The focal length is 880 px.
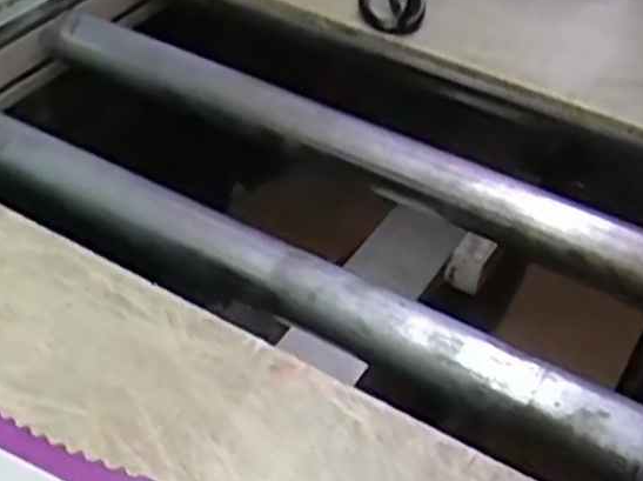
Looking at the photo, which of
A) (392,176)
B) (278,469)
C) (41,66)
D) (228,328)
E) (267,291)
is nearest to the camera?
(278,469)

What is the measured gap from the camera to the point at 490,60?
29.04 inches

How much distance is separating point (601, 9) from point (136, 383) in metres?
0.557

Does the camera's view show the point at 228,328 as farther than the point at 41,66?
No

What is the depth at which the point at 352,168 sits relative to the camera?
0.695 m

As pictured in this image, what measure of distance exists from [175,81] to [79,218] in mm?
167

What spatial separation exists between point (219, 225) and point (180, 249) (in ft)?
0.102

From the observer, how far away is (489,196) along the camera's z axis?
25.35 inches

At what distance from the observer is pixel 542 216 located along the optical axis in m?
0.629

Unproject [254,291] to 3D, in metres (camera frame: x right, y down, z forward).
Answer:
(-0.044, 0.033, 0.580)

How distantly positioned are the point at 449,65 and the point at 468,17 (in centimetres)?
9.5

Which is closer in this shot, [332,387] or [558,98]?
[332,387]

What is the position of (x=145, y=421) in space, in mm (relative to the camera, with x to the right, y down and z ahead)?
(-93, 96, 471)

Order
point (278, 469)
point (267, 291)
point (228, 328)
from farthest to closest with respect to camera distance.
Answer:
point (267, 291)
point (228, 328)
point (278, 469)

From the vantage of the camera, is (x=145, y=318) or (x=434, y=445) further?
(x=145, y=318)

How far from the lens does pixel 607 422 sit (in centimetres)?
49.5

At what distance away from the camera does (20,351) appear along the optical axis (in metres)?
0.501

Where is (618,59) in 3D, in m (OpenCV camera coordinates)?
(0.254, -0.154, 0.742)

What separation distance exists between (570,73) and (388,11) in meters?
0.166

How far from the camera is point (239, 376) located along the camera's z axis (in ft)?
1.613

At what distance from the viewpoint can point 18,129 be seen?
0.666 meters

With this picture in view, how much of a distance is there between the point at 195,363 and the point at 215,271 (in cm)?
10.8

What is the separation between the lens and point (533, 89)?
0.719 m
